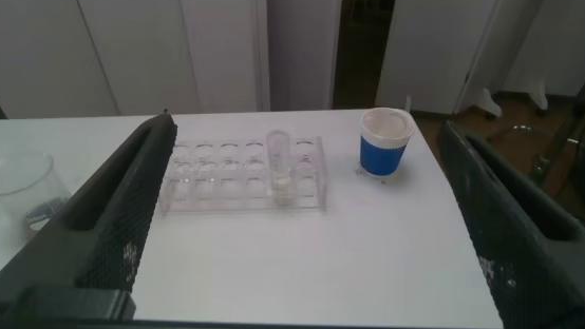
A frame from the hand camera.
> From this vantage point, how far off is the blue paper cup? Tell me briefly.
Roughly 20.2 inches from the viewpoint.
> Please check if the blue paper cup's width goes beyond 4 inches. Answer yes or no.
no
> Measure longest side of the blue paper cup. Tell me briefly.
Best guess, 4.1 inches.
